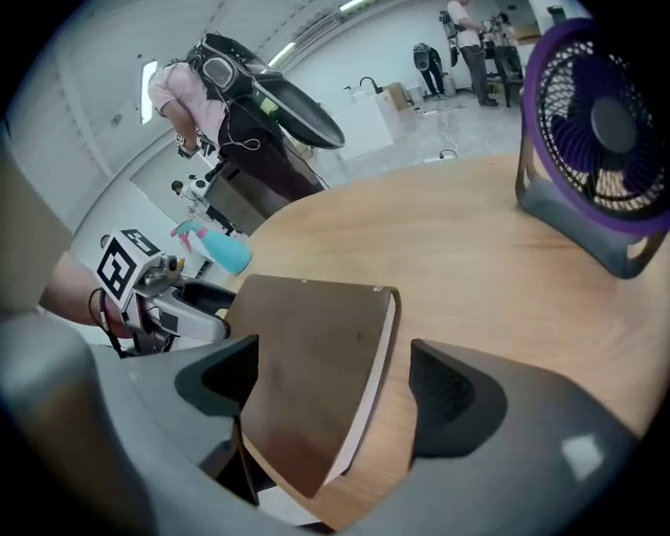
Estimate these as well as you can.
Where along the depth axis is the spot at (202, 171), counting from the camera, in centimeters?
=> 254.5 centimeters
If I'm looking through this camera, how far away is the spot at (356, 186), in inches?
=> 12.5 inches
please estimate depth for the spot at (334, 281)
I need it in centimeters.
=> 20.4 centimeters
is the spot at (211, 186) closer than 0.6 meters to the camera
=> no
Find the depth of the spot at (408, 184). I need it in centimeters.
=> 23.3 centimeters
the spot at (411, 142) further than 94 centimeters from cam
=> yes
